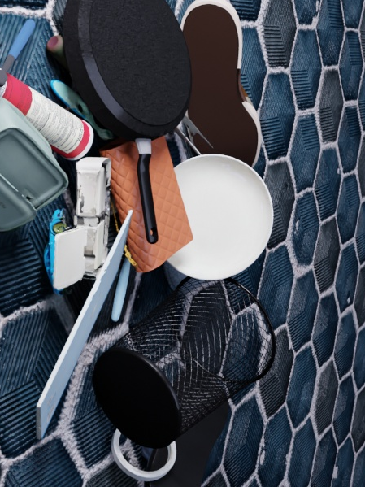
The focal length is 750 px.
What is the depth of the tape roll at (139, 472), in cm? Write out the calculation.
Edges: (110, 448), (175, 461)
True size: about 9.3 cm
Apparent size = sqrt((175 - 110)^2 + (461 - 448)^2) = 66 px
Distance from the camera = focal length * true size / apparent size = 750 * 9.3 / 66 = 105.7 cm
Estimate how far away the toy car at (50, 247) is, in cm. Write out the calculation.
Edges: (62, 209), (48, 280)
True size: about 8.7 cm
Apparent size = sqrt((62 - 48)^2 + (280 - 209)^2) = 72 px
Distance from the camera = focal length * true size / apparent size = 750 * 8.7 / 72 = 90.6 cm
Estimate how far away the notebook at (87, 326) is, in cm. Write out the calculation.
Edges: (131, 219), (35, 431)
True size: about 28.1 cm
Apparent size = sqrt((131 - 35)^2 + (431 - 219)^2) = 233 px
Distance from the camera = focal length * true size / apparent size = 750 * 28.1 / 233 = 90.5 cm
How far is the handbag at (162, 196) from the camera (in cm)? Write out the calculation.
Edges: (129, 140), (163, 263)
True size: about 17.3 cm
Apparent size = sqrt((163 - 129)^2 + (263 - 140)^2) = 128 px
Distance from the camera = focal length * true size / apparent size = 750 * 17.3 / 128 = 101.4 cm
